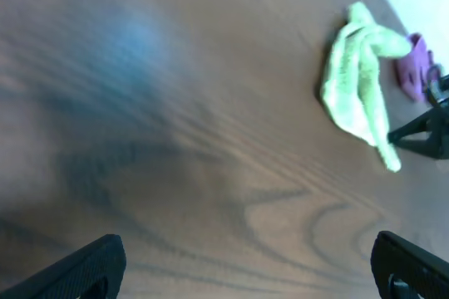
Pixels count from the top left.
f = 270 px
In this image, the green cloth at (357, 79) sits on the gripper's right.
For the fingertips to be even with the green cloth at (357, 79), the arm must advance 12.7 inches.
